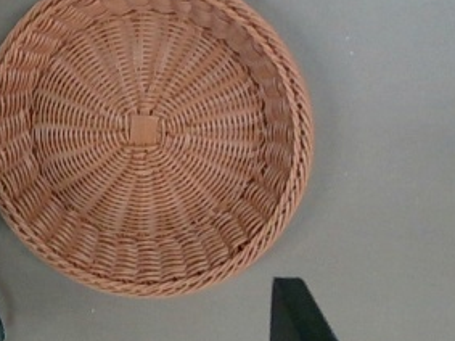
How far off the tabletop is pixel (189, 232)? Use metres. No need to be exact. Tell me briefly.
Relative to the tabletop, the height of pixel (189, 232) is 0.02 m.
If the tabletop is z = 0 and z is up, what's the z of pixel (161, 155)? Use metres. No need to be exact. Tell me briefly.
Relative to the tabletop, the height of pixel (161, 155) is 0.02 m.
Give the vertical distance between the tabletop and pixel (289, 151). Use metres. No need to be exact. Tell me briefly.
Relative to the tabletop, the height of pixel (289, 151) is 0.05 m.
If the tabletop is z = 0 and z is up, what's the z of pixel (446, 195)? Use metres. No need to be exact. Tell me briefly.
Measured up from the tabletop, pixel (446, 195) is at 0.00 m.
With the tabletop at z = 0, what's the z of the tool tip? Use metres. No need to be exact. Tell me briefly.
To bring its tips level with the tabletop, the hand must descend 0.43 m.
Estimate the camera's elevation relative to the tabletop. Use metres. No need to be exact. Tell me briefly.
The camera is 0.58 m above the tabletop.
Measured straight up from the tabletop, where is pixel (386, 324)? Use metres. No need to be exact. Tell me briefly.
Measured up from the tabletop, pixel (386, 324) is at 0.00 m.
